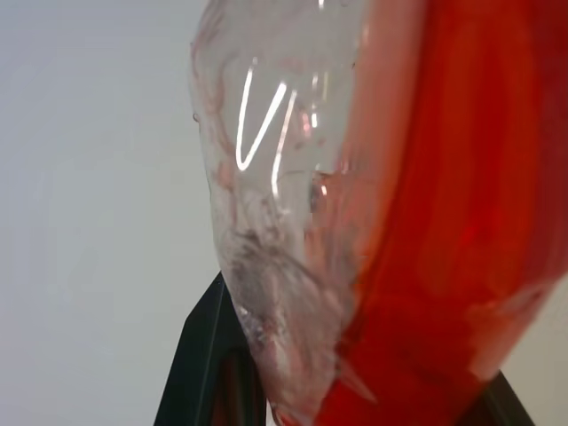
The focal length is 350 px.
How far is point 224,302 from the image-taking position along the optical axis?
74mm

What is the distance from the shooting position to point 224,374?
6.4 centimetres

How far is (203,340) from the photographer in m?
0.066
